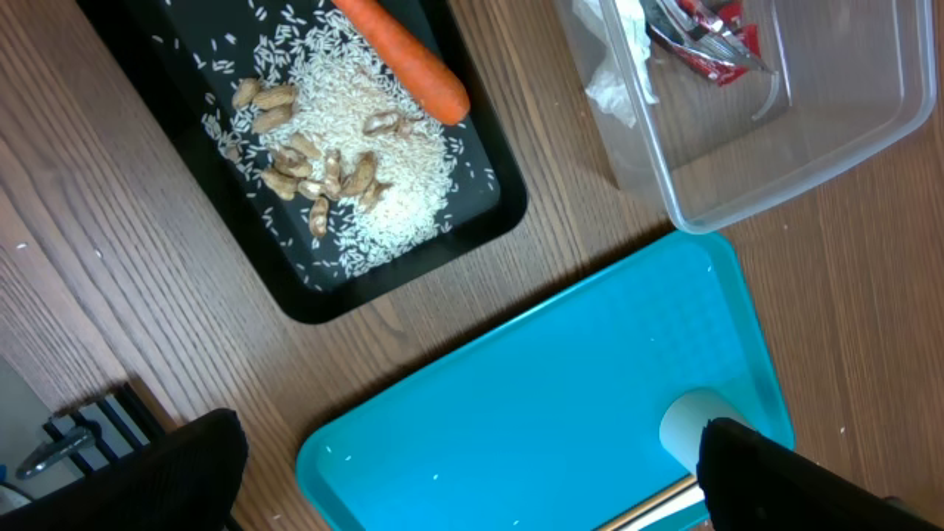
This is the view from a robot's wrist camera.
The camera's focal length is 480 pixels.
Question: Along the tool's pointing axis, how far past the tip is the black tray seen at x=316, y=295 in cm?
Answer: 24.2

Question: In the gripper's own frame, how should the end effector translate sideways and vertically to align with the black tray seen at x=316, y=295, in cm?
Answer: left by 11.8 / down by 10.6

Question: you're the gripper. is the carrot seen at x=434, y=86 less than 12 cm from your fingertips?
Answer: no

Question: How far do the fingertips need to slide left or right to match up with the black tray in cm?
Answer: left by 11.8

